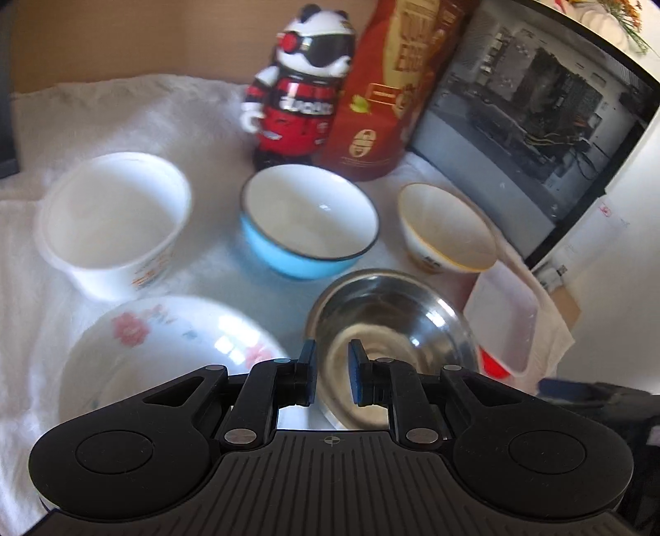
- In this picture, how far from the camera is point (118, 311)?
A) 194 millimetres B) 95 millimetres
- A)
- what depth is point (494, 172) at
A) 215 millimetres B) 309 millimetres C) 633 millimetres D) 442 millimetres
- D)
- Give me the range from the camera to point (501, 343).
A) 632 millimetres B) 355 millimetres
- B)
